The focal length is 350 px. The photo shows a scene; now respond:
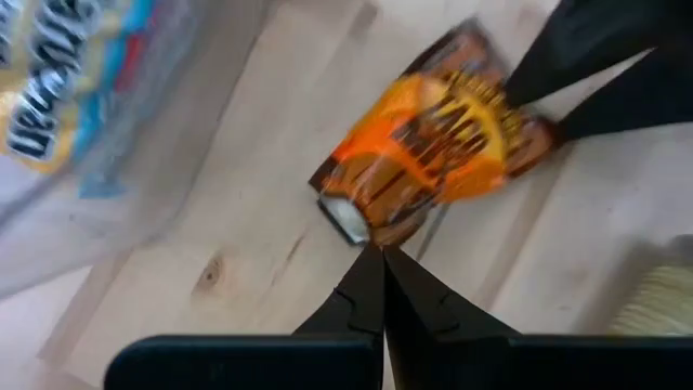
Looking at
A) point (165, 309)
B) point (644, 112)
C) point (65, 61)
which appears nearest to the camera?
point (65, 61)

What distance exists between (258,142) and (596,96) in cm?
15.8

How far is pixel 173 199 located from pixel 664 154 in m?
0.251

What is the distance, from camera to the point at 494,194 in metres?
0.176

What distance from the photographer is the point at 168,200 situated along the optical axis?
16.2 centimetres

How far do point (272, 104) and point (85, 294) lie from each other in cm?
12.2

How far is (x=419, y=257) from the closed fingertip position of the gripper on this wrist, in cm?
6.7

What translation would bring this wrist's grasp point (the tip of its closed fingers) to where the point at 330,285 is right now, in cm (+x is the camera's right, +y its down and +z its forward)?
(-1.9, 2.2, 5.7)

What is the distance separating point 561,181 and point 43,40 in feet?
0.717

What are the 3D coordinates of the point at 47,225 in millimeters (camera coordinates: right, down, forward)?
(-137, 13, 157)

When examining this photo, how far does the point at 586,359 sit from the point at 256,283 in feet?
0.483

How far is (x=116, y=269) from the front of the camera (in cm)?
15.9

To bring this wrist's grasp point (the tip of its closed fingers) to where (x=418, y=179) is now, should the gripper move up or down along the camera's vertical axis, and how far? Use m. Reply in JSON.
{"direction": "up", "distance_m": 0.027}

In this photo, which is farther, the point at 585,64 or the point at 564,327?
the point at 564,327

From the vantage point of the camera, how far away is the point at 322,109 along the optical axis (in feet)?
0.556

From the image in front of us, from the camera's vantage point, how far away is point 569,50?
0.404ft

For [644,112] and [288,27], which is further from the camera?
[288,27]

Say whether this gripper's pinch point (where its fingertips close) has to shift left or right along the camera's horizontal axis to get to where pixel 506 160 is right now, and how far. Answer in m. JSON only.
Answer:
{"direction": "right", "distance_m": 0.058}

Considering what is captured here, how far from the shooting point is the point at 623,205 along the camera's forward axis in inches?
7.13

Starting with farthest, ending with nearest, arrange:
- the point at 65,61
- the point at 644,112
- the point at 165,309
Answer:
the point at 165,309
the point at 644,112
the point at 65,61

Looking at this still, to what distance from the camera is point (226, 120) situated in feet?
0.543

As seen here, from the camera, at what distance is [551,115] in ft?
0.566

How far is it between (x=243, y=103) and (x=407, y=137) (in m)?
0.081

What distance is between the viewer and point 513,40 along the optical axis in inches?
7.05

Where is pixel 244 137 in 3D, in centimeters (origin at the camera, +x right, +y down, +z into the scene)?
(-5.0, -2.9, 16.6)

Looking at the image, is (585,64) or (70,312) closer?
(585,64)

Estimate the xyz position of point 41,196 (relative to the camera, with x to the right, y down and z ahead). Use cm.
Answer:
(-14.0, -0.1, 15.7)
